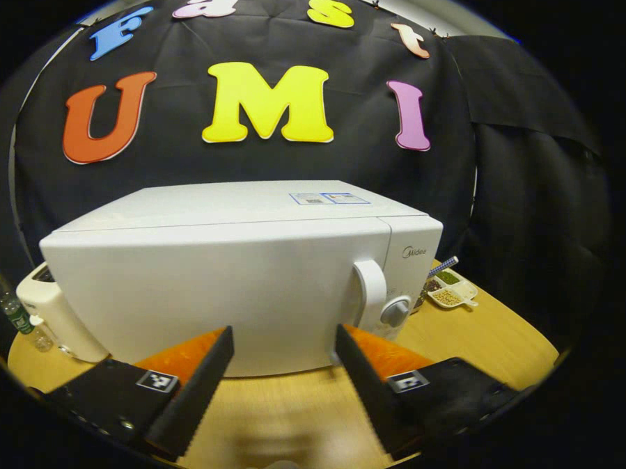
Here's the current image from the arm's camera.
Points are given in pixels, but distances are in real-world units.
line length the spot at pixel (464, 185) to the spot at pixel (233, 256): 0.941 metres.
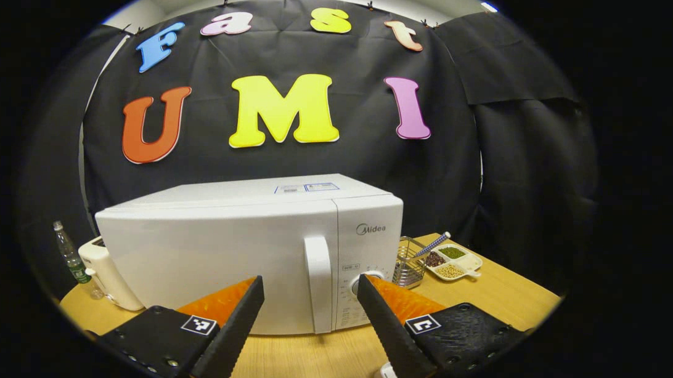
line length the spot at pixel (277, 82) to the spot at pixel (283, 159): 0.299 metres.
